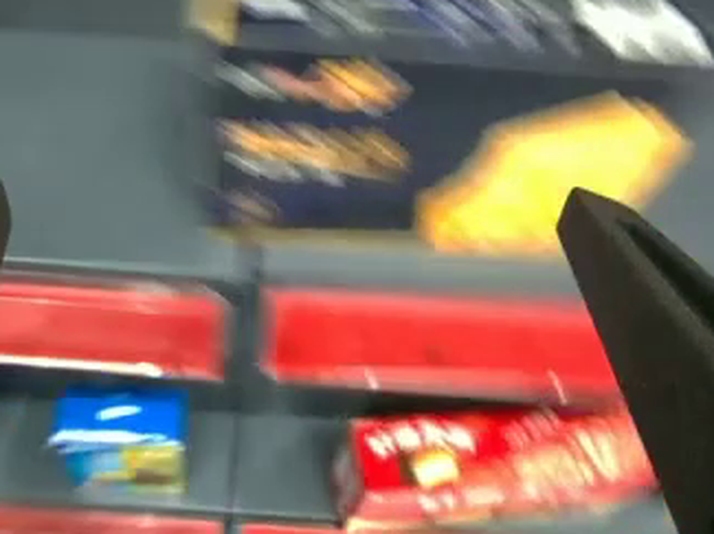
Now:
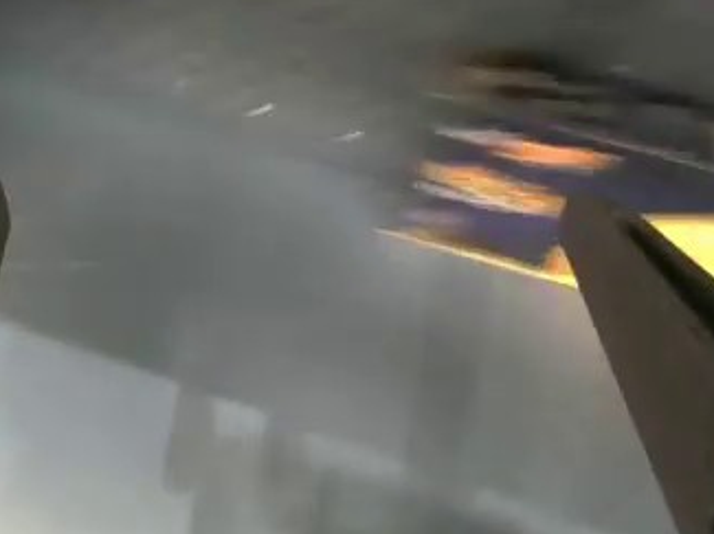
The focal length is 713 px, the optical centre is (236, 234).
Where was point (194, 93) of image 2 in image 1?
out of view
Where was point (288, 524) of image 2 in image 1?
[151, 99]
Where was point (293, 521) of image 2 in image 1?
[154, 97]
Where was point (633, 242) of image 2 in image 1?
on the gripper
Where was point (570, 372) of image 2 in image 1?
out of view
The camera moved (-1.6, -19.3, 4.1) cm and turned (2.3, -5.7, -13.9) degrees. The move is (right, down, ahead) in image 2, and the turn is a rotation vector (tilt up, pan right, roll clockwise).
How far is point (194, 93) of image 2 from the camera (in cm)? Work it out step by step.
Match in image 1: out of view, so can't triangulate
Estimated depth ≈ 40.1 cm
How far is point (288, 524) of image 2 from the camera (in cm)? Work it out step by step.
Match in image 1: (151, 99)
Lens distortion: small
With the camera's turn undone = (151, 99) rotated by (-2.3, 5.7, 13.9) degrees = (253, 121)
Disparity in y = 121 - 524 = -403 px
Pixels from centre = 121 - 234 = -113 px
Depth = (focal length * move down - pixels from centre * move ahead) / disparity = (713 * (-19.3) - (-113) * 4.1) / (-403) = (-13760.9 - (-463.3)) / (-403) = -13297.6 / (-403) = 33.0 cm
